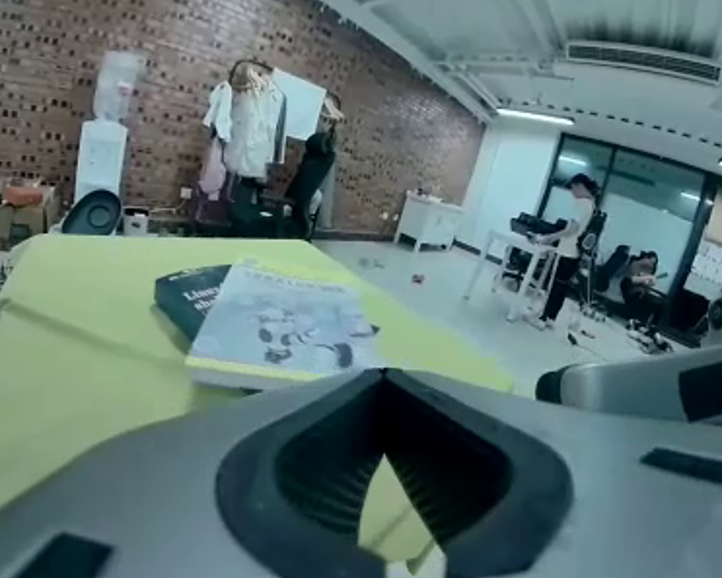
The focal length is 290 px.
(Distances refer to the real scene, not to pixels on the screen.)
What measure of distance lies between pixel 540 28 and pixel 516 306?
2.852m

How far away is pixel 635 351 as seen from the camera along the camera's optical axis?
2.604m

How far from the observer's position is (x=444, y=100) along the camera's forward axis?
376.7 cm

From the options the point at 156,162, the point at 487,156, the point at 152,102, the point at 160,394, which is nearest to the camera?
the point at 160,394

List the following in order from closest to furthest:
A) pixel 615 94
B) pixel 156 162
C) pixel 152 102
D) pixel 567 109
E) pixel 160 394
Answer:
1. pixel 160 394
2. pixel 152 102
3. pixel 156 162
4. pixel 615 94
5. pixel 567 109

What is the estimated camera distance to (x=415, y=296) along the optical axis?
267.6cm

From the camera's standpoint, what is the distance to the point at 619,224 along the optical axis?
12.415 ft

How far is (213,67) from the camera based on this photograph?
6.014ft

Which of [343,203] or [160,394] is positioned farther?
[343,203]

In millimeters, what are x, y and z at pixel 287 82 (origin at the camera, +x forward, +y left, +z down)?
(1935, 614, -1611)

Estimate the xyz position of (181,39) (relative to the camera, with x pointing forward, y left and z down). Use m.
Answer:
(1.564, 1.437, -1.840)

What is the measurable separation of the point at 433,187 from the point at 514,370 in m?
3.372

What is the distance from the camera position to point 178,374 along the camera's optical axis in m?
0.277

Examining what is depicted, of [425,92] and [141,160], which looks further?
[425,92]

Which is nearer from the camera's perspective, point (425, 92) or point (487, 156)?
point (425, 92)

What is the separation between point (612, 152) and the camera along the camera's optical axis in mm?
3657

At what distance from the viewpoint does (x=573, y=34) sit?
1.787 meters

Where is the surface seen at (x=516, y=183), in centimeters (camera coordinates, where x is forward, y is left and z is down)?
(456.8, -277.5, -179.0)

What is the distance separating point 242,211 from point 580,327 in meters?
3.642

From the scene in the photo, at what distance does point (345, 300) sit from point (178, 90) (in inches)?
98.26

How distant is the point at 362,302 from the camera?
556 mm

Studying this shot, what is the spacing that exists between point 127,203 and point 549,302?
393.0 centimetres

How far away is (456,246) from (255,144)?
164.76 inches
